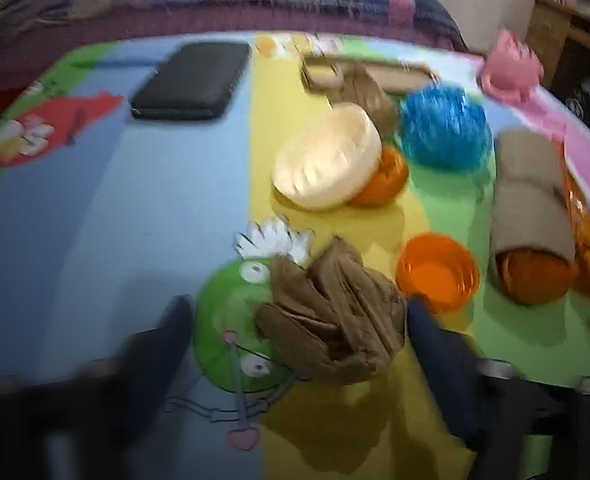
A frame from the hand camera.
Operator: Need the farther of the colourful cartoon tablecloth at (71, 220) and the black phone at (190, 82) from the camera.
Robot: black phone
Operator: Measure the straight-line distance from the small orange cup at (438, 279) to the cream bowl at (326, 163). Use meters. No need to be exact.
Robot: 0.08
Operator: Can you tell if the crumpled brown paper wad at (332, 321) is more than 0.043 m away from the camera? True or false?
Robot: true
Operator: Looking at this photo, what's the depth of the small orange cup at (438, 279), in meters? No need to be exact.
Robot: 0.16
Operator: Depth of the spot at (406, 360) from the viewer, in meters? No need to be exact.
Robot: 0.13
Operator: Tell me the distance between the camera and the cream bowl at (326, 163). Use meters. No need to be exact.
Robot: 0.18
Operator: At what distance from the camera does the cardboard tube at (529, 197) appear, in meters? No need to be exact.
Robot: 0.16
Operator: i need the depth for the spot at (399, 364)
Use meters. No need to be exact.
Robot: 0.13
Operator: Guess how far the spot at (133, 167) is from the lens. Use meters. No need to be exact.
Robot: 0.20
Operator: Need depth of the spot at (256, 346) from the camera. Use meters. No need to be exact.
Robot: 0.13
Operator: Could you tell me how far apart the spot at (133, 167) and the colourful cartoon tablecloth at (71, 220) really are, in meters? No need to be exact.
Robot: 0.05
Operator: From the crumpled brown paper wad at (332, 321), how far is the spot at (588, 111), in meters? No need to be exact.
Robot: 2.13
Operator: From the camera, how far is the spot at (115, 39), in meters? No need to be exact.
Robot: 0.89
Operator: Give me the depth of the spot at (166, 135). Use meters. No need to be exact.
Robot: 0.23
